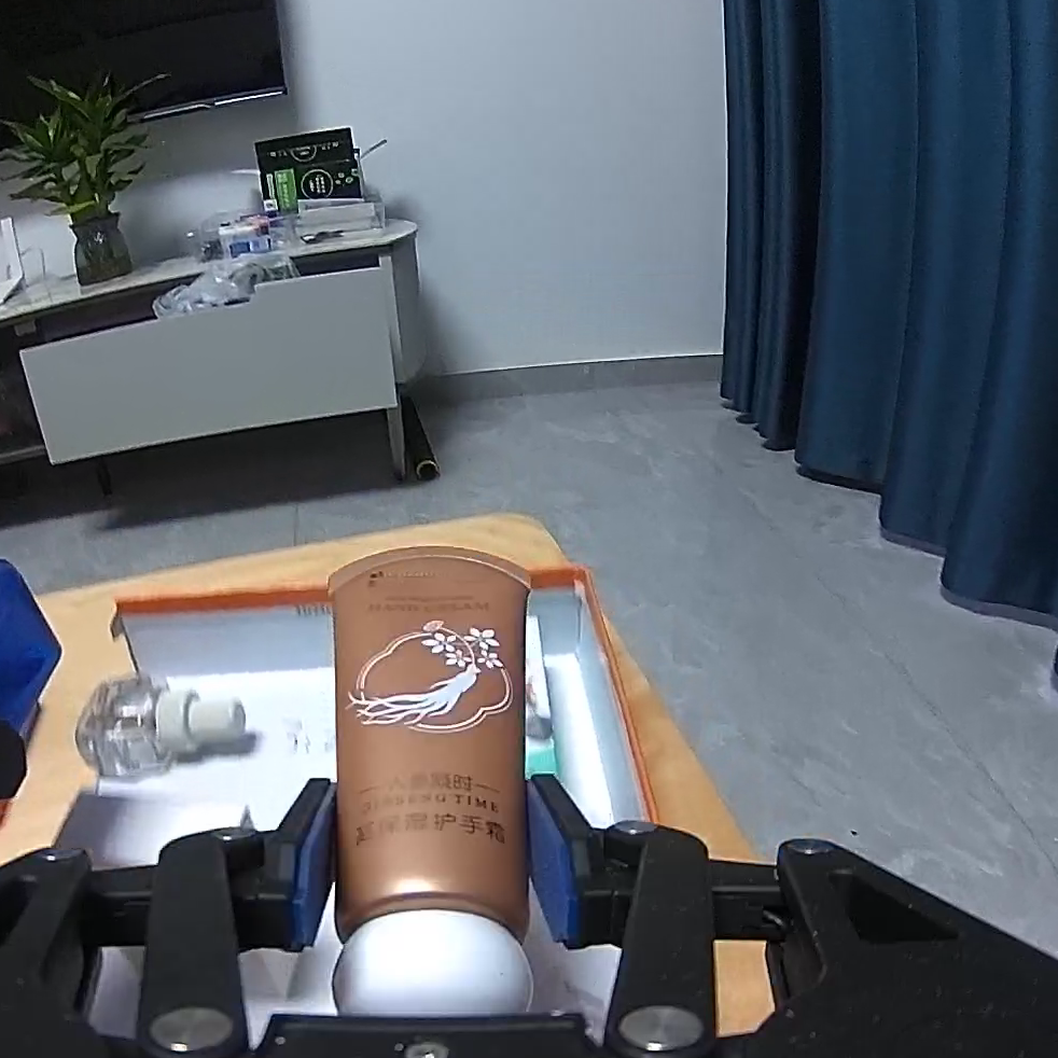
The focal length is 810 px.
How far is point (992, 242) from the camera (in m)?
0.818
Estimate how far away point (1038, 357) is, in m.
0.766
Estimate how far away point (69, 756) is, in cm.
35.5
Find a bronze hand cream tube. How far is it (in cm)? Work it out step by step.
Pixel: (430, 743)
Edges: (337, 782), (525, 781)
Apparent size = √((525 - 337)² + (782 - 781)²) = 188 px
Real size ≈ 3.2 cm
Depth = focal length × real size / apparent size = 810 × 3.2 / 188 = 13.8 cm
